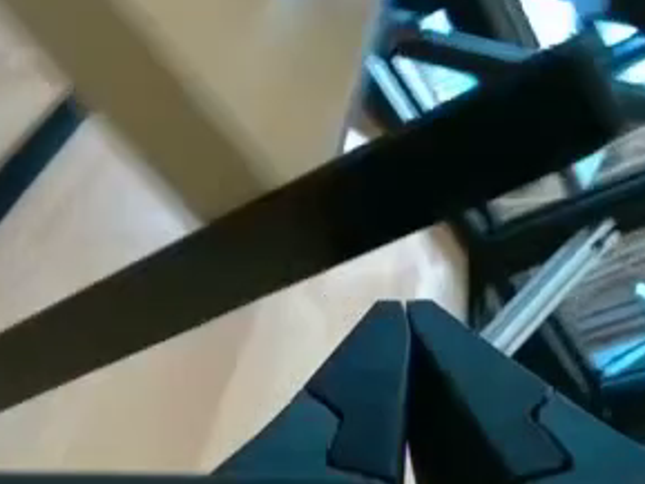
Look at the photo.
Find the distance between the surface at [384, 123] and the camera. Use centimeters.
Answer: approximately 52.8 centimeters
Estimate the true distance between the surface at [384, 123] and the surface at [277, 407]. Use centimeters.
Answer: approximately 27.9 centimeters
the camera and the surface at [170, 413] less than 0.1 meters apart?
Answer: no
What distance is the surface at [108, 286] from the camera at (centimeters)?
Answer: approximately 7.4 centimeters
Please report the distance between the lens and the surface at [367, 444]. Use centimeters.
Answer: approximately 6.4 centimeters
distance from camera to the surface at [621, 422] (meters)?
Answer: approximately 0.695 meters
